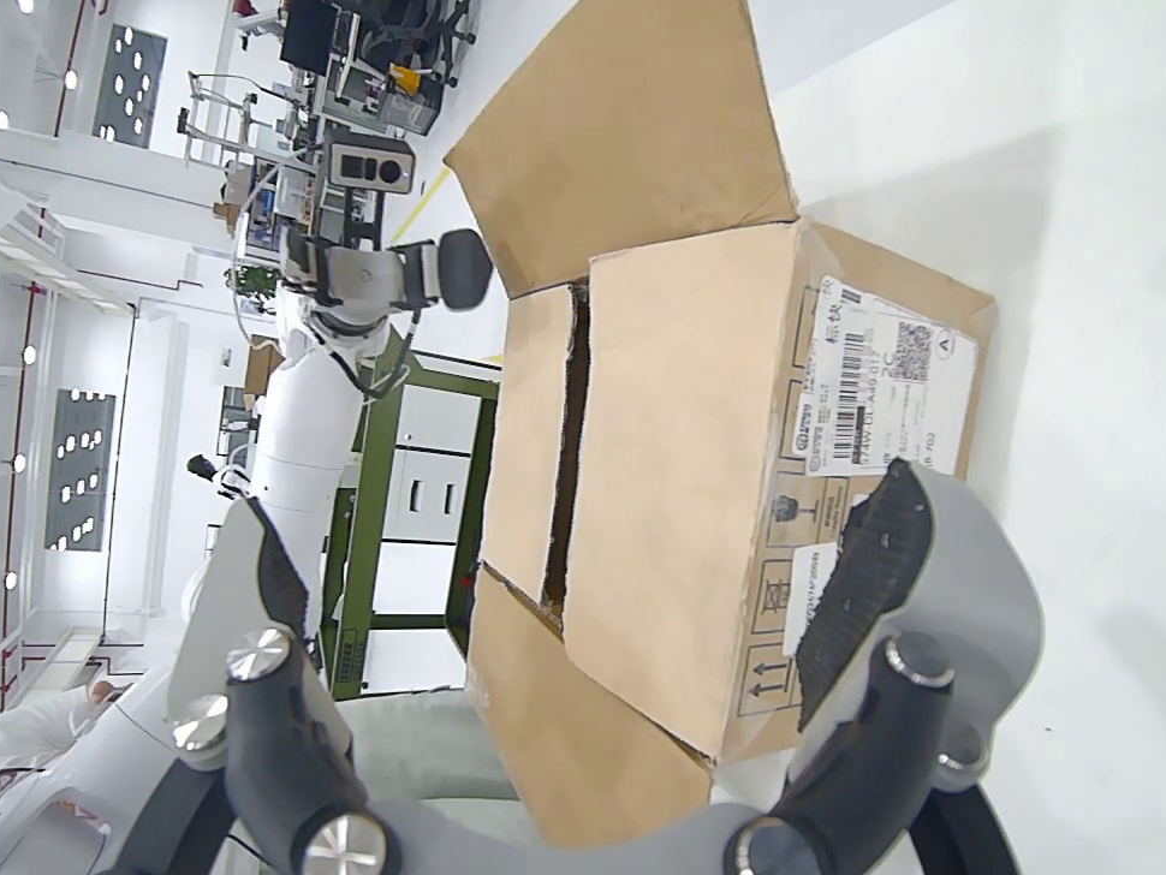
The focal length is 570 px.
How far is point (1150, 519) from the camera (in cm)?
23.3
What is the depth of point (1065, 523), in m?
0.26
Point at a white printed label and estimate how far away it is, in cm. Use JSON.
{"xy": [893, 371], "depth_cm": 25.5}
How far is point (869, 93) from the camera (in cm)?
38.1
